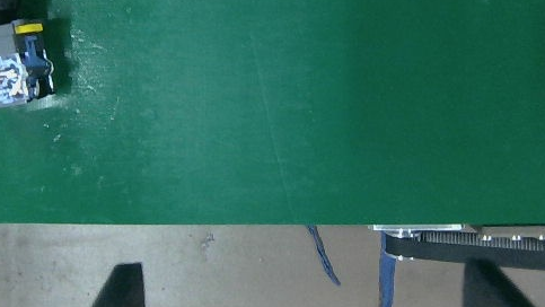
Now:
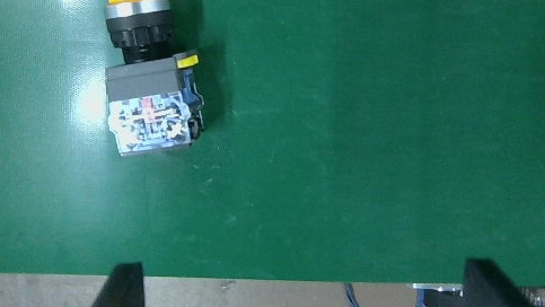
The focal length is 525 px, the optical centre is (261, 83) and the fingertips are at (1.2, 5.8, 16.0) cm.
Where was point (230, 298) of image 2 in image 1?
[210, 255]
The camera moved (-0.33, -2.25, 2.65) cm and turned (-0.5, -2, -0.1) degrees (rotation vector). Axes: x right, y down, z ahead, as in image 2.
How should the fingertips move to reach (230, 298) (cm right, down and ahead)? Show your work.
Match in image 1: (210, 255)
Lens distortion: small
Corrected for the turn = (210, 255) rotated by (0.5, 2, 0.1) degrees = (228, 249)
Disparity in y = 249 − 298 = -49 px
Pixels from centre = 249 − 83 = 166 px
Depth = (focal length × move down − pixels from centre × move ahead) / disparity = (525 × (-2.25) − 166 × 2.65) / (-49) = (-1181.25 − 439.9) / (-49) = -1621.15 / (-49) = 33.1 cm
Right of the camera = (x − centre x) × depth / focal length = (230 − 261) × 33.1 / 525 = -2.0 cm
Down from the camera = (y − centre y) × depth / focal length = (298 − 83) × 33.1 / 525 = 13.6 cm
From the fingertips = (right, down, depth) − fingertips = (-2.0, 13.6, 33.1) − (1.2, 5.8, 16.0) = (-3.2, 7.8, 17.1) cm
Between the fingers? no
